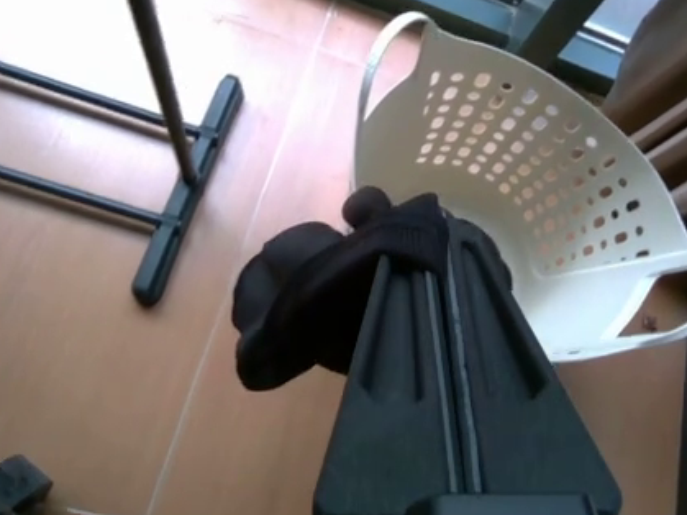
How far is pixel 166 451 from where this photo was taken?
0.731 m

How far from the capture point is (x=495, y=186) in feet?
2.763

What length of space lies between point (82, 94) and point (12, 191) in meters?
0.183

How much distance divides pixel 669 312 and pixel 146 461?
0.876 m

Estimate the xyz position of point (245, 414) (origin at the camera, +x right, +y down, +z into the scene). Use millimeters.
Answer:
(-136, 221, 759)

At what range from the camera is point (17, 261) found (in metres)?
0.786

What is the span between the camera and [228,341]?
78.9 centimetres

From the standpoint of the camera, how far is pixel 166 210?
809 mm

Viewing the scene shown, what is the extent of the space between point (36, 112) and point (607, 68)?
38.20 inches

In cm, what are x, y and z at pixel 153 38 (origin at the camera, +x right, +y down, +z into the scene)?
(-18.5, -21.5, 53.6)

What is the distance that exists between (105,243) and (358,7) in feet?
2.058

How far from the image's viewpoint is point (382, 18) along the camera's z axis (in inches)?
39.78

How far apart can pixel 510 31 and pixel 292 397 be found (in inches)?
29.55

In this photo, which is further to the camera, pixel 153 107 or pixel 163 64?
pixel 153 107

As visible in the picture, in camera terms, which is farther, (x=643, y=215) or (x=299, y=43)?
(x=299, y=43)

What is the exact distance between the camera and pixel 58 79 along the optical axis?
2.925ft

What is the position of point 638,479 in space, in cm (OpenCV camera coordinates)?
(46.2, 34.9, 78.3)

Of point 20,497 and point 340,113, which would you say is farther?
point 340,113

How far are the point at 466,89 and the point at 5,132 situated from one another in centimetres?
69.6

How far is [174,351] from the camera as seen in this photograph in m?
0.773

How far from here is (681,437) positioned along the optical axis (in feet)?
2.675
